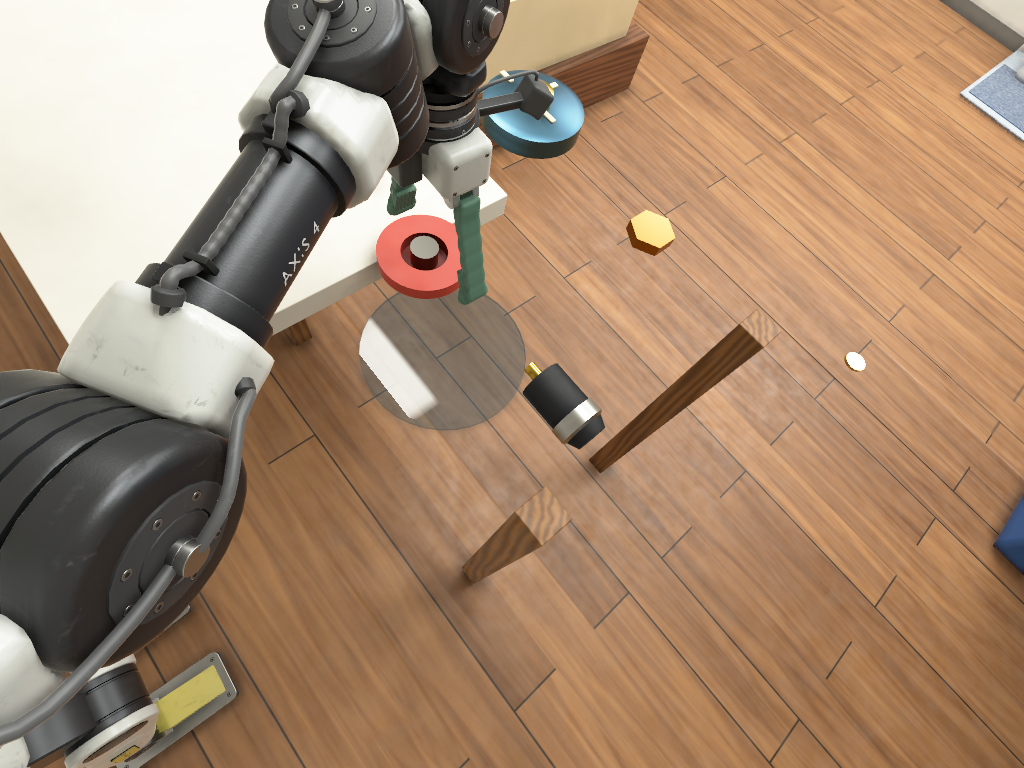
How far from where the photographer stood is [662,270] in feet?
5.780

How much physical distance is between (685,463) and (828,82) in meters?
2.199

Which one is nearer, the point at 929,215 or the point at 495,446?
the point at 495,446

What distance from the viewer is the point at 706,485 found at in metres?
1.453

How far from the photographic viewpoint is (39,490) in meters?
0.179

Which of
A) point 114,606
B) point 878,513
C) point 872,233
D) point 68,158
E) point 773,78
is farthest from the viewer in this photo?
point 773,78

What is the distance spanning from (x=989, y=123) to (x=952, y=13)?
999mm

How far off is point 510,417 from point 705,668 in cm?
79.7

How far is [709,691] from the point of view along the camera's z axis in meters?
1.229

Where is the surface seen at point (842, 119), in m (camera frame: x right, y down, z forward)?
(1.524, -1.220, 2.333)

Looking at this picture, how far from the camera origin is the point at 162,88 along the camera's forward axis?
2.306 feet

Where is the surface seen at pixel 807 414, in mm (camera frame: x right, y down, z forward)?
(944, 97, 1616)

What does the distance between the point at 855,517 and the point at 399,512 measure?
1318 mm

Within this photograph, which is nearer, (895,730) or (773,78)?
(895,730)

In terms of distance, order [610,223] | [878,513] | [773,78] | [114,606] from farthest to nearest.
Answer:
[773,78], [610,223], [878,513], [114,606]

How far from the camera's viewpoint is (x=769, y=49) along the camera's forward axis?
247.3cm

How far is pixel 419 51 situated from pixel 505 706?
49.20 inches

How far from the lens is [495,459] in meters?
1.376

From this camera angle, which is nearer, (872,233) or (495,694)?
(495,694)

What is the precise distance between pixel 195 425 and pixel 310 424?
45.37 inches

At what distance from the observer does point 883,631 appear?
136.6cm

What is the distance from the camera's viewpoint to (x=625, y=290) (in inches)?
66.80

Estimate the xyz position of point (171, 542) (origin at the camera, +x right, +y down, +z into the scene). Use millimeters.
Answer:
(-142, 66, 211)
